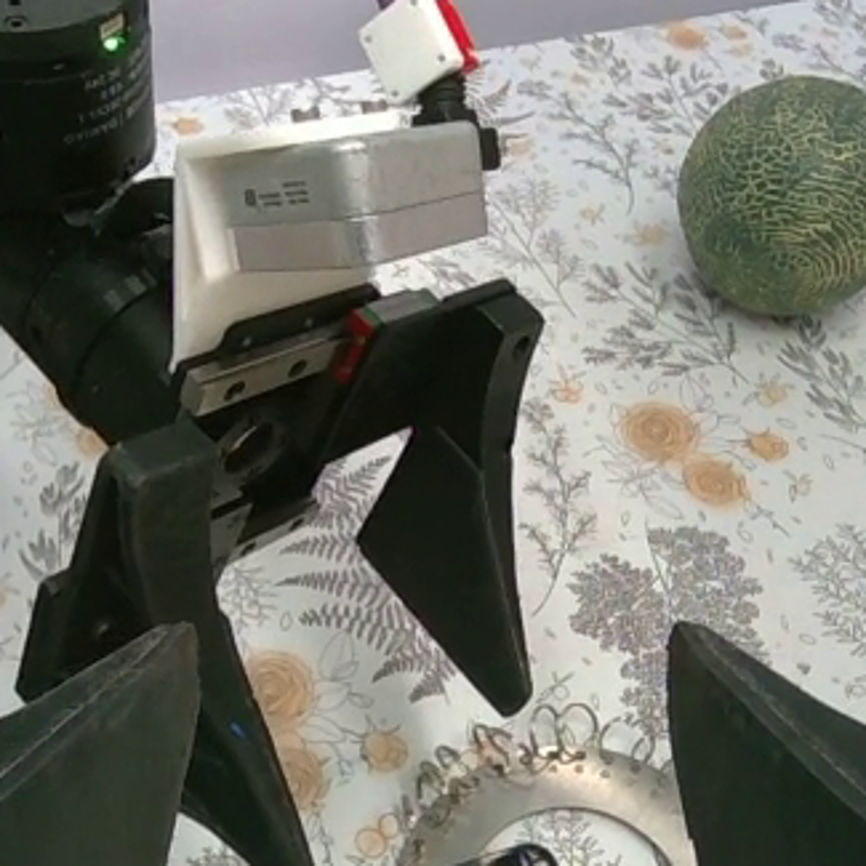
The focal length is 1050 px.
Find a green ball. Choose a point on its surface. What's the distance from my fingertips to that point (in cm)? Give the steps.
Where the fingertips would meet: at (428, 647), depth ~ 14.9 cm
Green ball: at (800, 174), depth ~ 49.7 cm
Forward = object depth - fingertip depth = 49.7 - 14.9 = 34.8 cm
Right of the fingertips ~ 17.4 cm
Down from the fingertips ~ -18.0 cm
Total distance = sqrt(forward**2 + right**2 + down**2) = sqrt(34.8**2 + 17.4**2 + (-18.0)**2) = 42.9 cm
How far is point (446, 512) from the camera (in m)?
0.311
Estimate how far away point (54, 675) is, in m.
0.241
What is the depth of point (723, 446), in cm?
53.2
